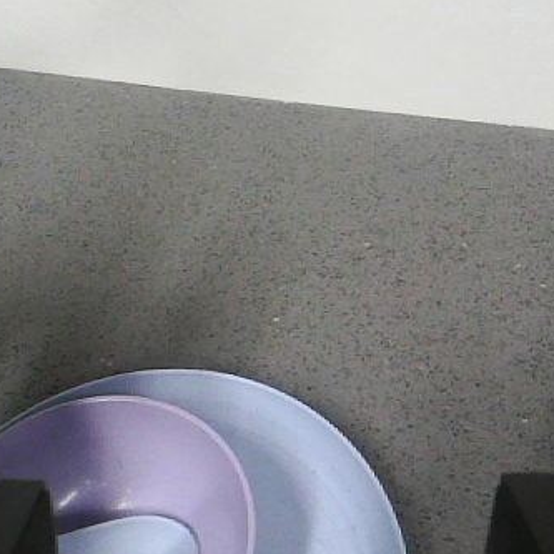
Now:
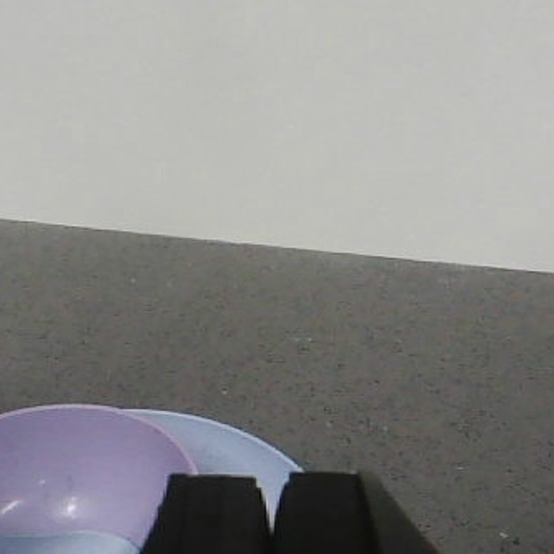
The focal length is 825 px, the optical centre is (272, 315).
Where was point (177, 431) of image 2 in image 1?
[228, 393]
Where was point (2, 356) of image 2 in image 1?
[45, 271]
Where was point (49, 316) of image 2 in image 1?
[88, 214]
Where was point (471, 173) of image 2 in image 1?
out of view
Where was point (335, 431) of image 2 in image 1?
[393, 372]
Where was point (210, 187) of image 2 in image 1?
[254, 40]
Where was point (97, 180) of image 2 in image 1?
[127, 30]
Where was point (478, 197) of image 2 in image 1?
out of view
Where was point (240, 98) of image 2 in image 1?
out of view
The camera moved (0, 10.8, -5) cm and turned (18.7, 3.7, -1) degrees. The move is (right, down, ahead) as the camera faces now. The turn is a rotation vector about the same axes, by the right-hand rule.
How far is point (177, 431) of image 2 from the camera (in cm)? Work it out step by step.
In image 1: (228, 393)
Lens distortion: small
Without the rotation = (228, 393) rotated by (-18.7, -3.7, 1) degrees = (163, 684)
Shift in y = 684 - 431 = 253 px
Pixels from centre = 684 - 315 = 369 px
Depth = (focal length · move down - pixels from centre · move ahead) / shift = (825 · 10.8 - 369 · (-5)) / 253 = (8910 - (-1845)) / 253 = 10755 / 253 = 42.5 cm
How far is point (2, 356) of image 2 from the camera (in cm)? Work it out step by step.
In image 1: (45, 271)
Lens distortion: small
Without the rotation = (45, 271) rotated by (-18.7, -3.7, 1) degrees = (-25, 543)
Shift in y = 543 - 356 = 187 px
Pixels from centre = 543 - 315 = 228 px
Depth = (focal length · move down - pixels from centre · move ahead) / shift = (825 · 10.8 - 228 · (-5)) / 187 = (8910 - (-1140)) / 187 = 10050 / 187 = 53.7 cm
